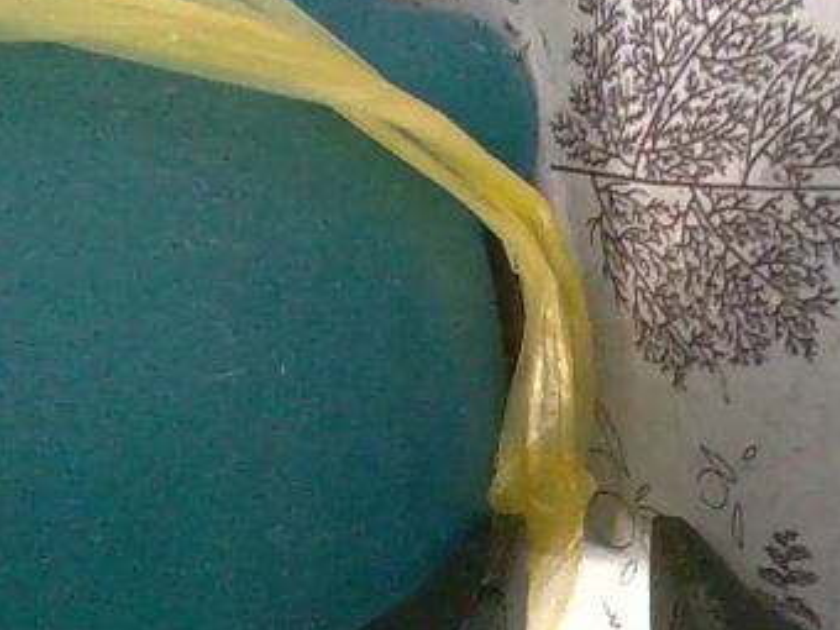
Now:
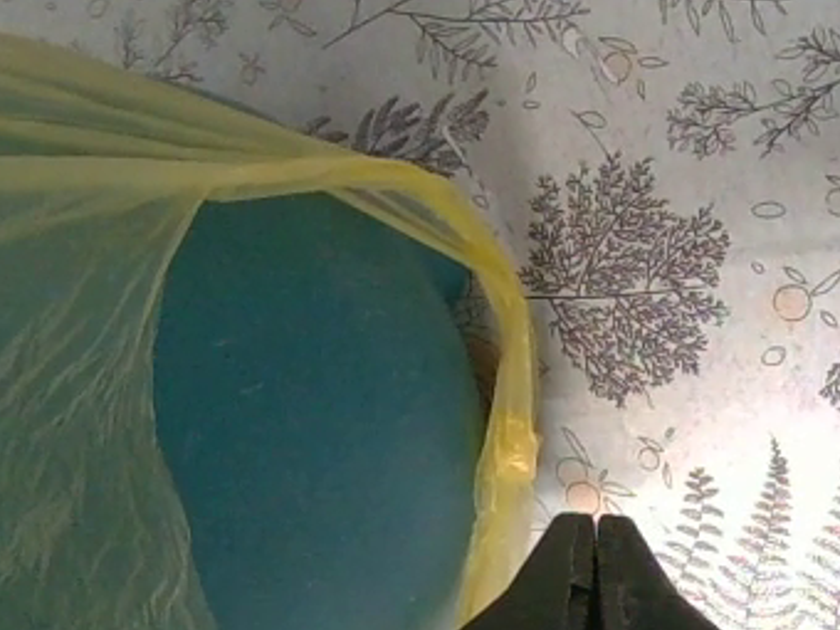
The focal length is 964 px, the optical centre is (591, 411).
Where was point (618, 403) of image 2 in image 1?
[676, 381]
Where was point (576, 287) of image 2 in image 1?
[632, 161]
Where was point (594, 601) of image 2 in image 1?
on the gripper
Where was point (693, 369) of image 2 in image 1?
[804, 349]
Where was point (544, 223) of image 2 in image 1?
[595, 35]
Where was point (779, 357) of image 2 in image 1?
out of view
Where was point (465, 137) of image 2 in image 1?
out of view
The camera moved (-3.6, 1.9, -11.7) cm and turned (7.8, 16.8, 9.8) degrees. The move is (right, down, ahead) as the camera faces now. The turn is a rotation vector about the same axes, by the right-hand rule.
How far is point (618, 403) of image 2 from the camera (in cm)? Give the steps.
In image 1: (676, 381)
Lens distortion: small
With the camera's turn undone = (676, 381) rotated by (-7.8, -16.8, -9.8) degrees = (396, 524)
Disparity in x = 396 − 618 = -222 px
Pixels from centre = 396 − 591 = -195 px
Depth = (focal length × move right − pixels from centre × move ahead) ÷ disparity = (964 × (-3.6) − (-195) × (-11.7)) ÷ (-222) = (-3470.4 − 2281.5) ÷ (-222) = -5751.9 ÷ (-222) = 25.9 cm
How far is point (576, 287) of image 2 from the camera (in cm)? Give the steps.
In image 1: (632, 161)
Lens distortion: small
With the camera's turn undone = (632, 161) rotated by (-7.8, -16.8, -9.8) degrees = (315, 312)
Disparity in x = 315 − 576 = -261 px
Pixels from centre = 315 − 591 = -276 px
Depth = (focal length × move right − pixels from centre × move ahead) ÷ disparity = (964 × (-3.6) − (-276) × (-11.7)) ÷ (-261) = (-3470.4 − 3229.2) ÷ (-261) = -6699.6 ÷ (-261) = 25.7 cm
